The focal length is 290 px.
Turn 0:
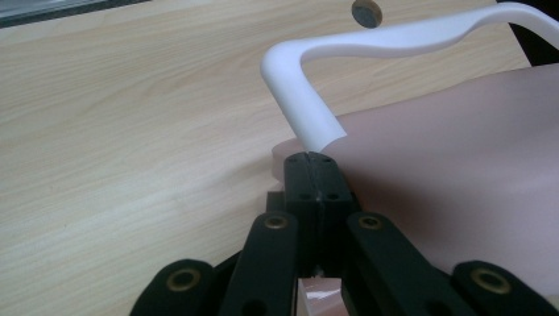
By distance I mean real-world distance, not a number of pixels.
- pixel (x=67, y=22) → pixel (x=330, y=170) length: 36.8cm
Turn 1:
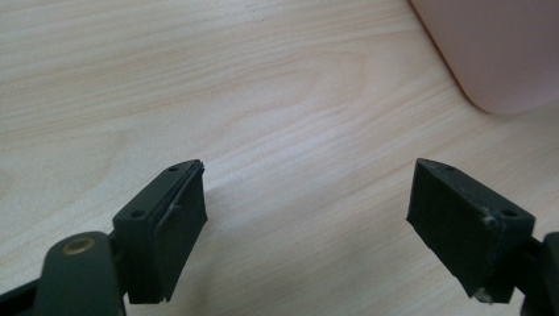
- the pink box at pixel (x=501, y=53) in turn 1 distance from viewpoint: 13.4cm
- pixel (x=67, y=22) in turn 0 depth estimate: 31.5cm
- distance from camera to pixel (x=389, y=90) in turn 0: 39.2cm
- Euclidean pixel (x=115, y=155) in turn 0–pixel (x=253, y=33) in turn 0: 21.8cm
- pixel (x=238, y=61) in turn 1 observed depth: 14.3cm
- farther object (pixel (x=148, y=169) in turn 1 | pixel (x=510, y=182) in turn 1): pixel (x=510, y=182) in turn 1
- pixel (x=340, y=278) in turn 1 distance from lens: 12.1cm
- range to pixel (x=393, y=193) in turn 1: 13.6cm
